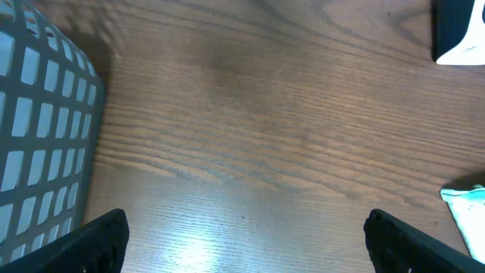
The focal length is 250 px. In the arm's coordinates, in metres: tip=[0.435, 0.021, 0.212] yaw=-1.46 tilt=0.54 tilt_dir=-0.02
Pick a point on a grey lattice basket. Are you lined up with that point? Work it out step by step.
Grey lattice basket: pixel (51, 86)
Where the gripper would land: (229, 177)
Offset right in the image ≈ -0.141 m
Offset up in the image ≈ 0.079 m
Image right, in the arm's axes = (cos(yaw), sin(yaw)) = (cos(-1.46), sin(-1.46)) = (0.111, -0.994)
Image up, in the arm's axes = (-sin(yaw), cos(yaw)) = (0.994, 0.111)
Move = offset right · image right + offset up · image up = -0.141 · (0.111, -0.994) + 0.079 · (0.994, 0.111) = (0.063, 0.149) m
New position = tip + move = (0.435, 0.021) + (0.063, 0.149) = (0.498, 0.170) m
Length of the move = √(0.063² + 0.149²) = 0.162 m
Lined up (within 0.02 m)? 0.162 ≥ 0.02, so no
